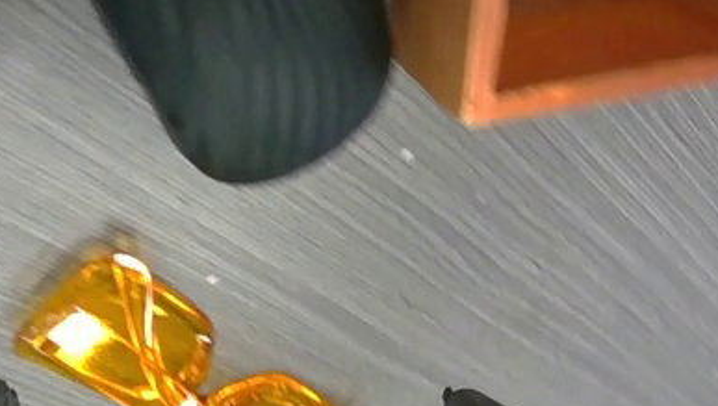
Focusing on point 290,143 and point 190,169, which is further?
point 190,169

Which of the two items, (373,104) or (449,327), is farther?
(449,327)

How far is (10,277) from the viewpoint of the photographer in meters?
0.226

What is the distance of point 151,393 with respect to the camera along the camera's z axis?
0.814 ft

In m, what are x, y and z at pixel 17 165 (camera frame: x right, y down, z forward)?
(-0.093, -0.011, 0.211)

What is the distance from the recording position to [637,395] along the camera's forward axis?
38.1 cm

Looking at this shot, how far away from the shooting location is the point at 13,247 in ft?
0.727

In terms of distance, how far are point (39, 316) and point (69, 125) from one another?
0.059 m

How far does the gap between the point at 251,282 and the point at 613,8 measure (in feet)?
0.436

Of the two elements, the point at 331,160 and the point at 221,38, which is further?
the point at 331,160

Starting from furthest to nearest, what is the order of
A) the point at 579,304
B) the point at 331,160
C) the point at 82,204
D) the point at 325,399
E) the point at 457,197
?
the point at 579,304, the point at 325,399, the point at 457,197, the point at 331,160, the point at 82,204

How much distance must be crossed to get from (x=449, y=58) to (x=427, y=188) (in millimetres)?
75

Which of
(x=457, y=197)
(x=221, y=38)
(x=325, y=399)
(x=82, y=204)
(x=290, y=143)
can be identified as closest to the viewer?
(x=221, y=38)

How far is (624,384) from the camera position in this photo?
1.219 feet

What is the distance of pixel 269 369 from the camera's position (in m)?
0.285

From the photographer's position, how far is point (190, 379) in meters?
0.260

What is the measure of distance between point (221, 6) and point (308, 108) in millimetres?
34

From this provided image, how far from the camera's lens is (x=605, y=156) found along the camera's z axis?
29.2 centimetres

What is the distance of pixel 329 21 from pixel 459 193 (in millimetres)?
102

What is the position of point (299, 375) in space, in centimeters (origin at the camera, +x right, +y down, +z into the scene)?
(-2.2, 6.4, 29.2)

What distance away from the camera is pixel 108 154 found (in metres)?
0.220

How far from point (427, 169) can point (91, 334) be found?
4.64 inches

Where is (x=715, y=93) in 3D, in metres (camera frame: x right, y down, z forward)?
(0.118, -0.035, 0.296)
